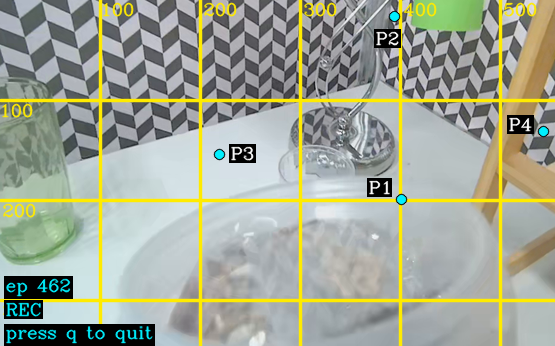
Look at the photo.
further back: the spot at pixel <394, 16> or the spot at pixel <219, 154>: spot at pixel <394, 16>
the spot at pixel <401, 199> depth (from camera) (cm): 11.7
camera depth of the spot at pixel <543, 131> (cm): 49.9
